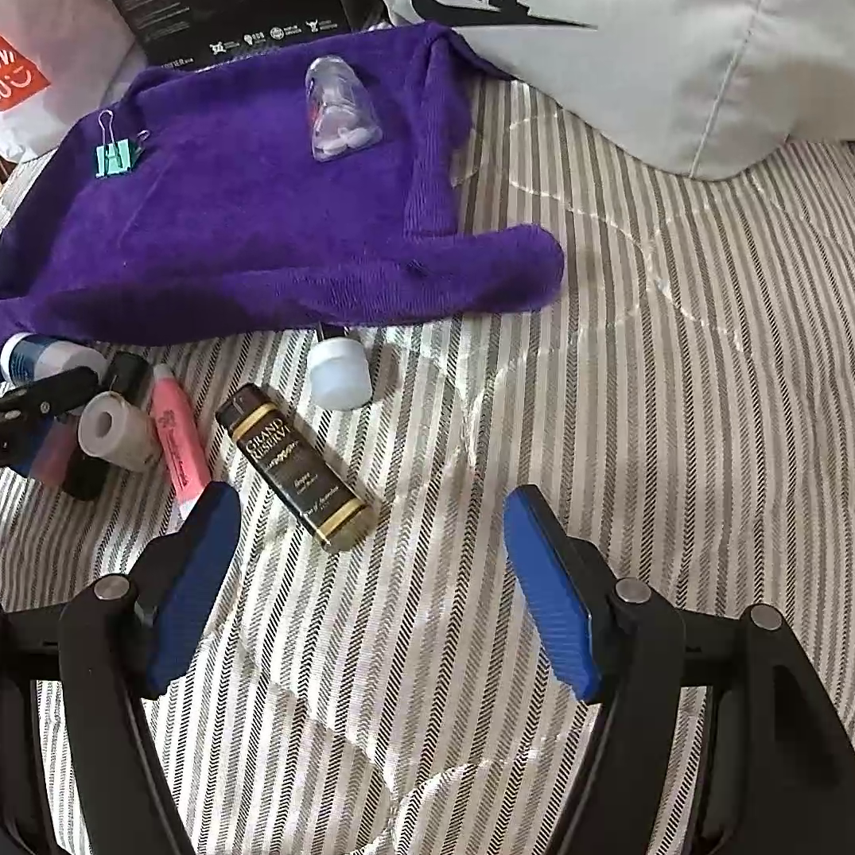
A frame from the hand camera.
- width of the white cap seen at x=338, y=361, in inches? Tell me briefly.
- roughly 0.9in
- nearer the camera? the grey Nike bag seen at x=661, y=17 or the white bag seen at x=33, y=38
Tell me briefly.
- It looks like the grey Nike bag is nearer.
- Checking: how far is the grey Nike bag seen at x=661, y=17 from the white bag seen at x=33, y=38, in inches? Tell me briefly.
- About 18.4in, straight-line.
